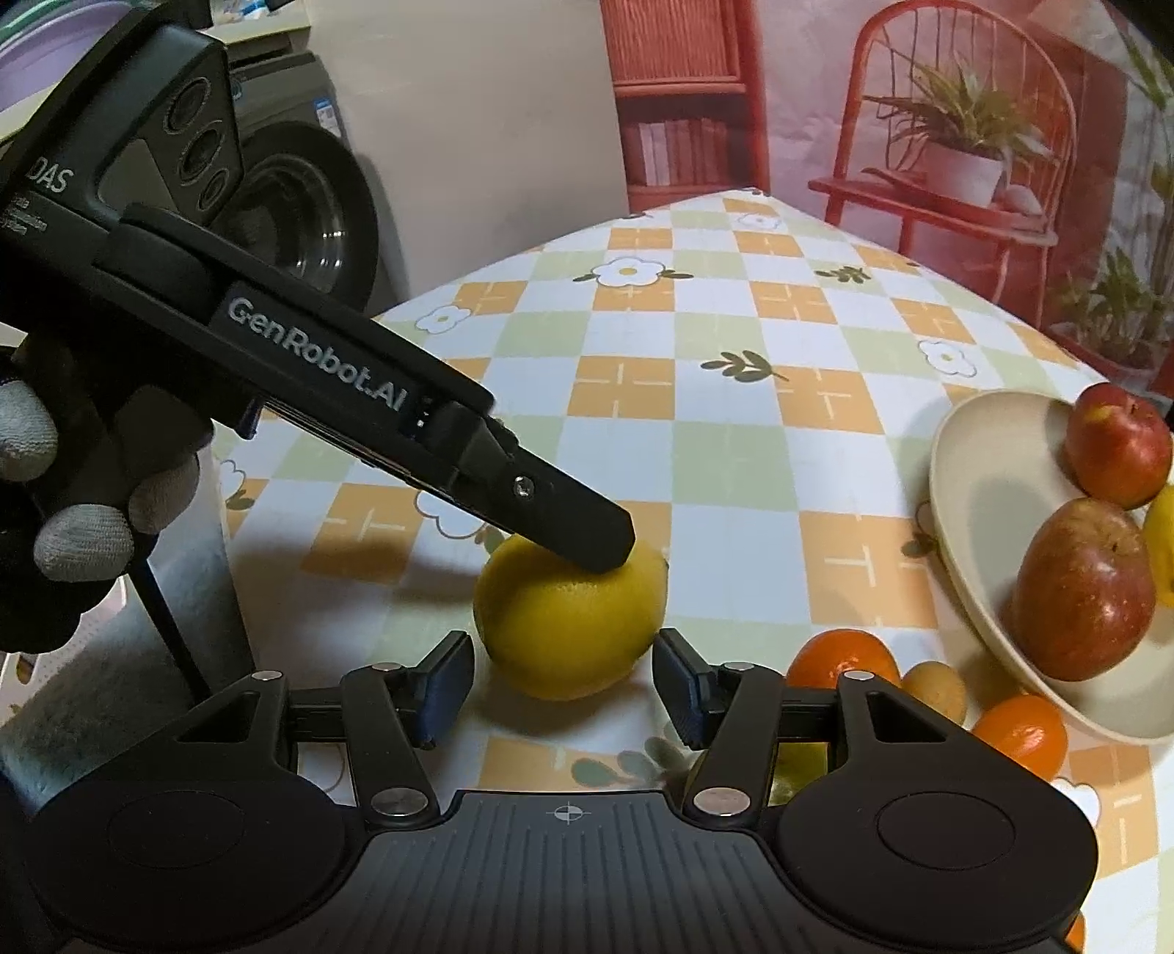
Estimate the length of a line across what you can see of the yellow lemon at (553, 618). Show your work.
Physical span: about 4.9 cm
Endpoints: (474, 615), (662, 623)
Apparent span = sqrt((662 - 474)^2 + (623 - 615)^2) = 188 px
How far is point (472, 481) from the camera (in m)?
0.11
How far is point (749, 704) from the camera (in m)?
0.08
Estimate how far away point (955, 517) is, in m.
0.19
